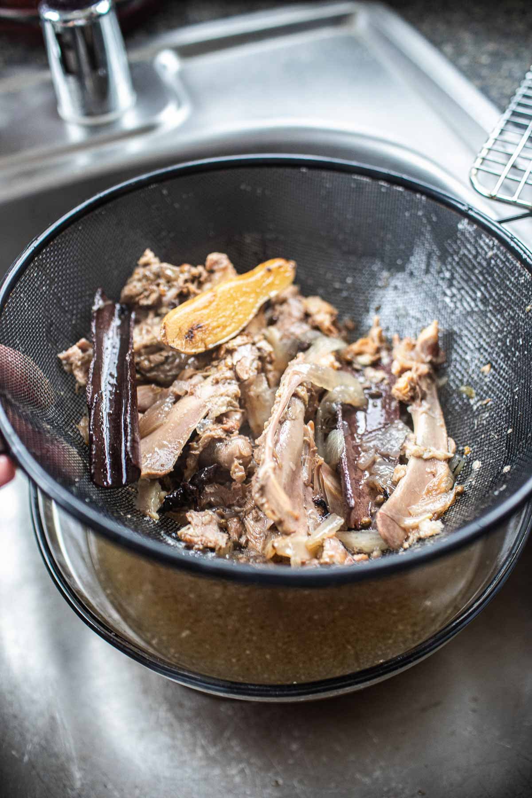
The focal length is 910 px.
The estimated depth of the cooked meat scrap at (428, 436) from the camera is 35.5 centimeters.
